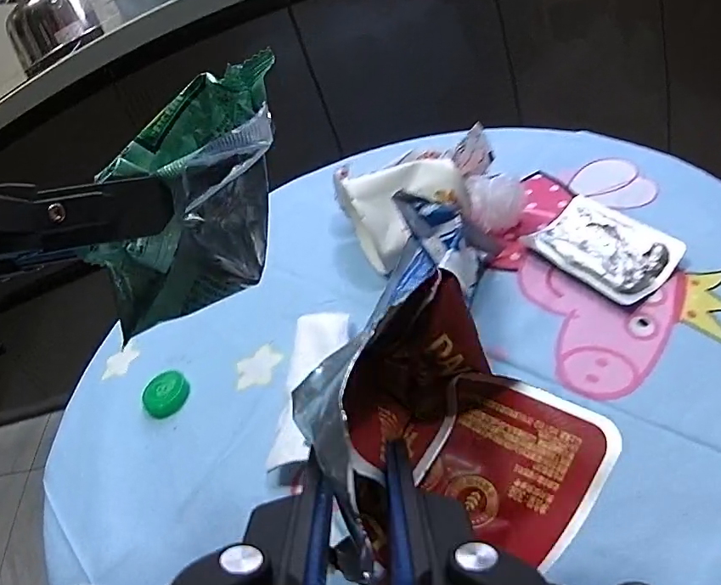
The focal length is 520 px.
1. Estimate the camera's range to pixel <685, 255>. Tell me briefly.
It's roughly 0.295 m from the lens.
2. Which object, pixel <153, 481> or pixel <276, 77>, has more distance to the camera? Tell me briefly.
Pixel <276, 77> is more distant.
3. I want to know how far pixel <59, 321> is from the camera. Tell me briefly.
Maybe 1.130 m.
4. What's nearer the camera in this picture, pixel <368, 100> or pixel <384, 481>? Tell me briefly.
Going with pixel <384, 481>.
